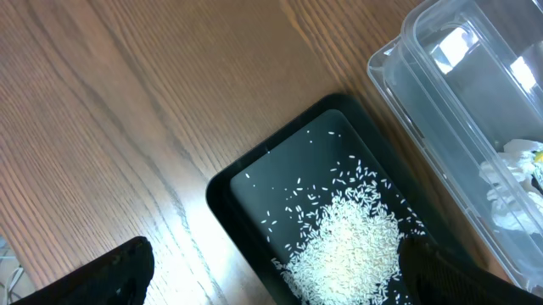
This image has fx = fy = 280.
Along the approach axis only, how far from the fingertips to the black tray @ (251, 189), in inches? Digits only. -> 7.9
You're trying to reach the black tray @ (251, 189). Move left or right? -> left
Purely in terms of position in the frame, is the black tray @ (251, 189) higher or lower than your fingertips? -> higher
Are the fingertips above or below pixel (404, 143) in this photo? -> below
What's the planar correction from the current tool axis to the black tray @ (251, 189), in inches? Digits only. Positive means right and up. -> (-1.0, -4.3)
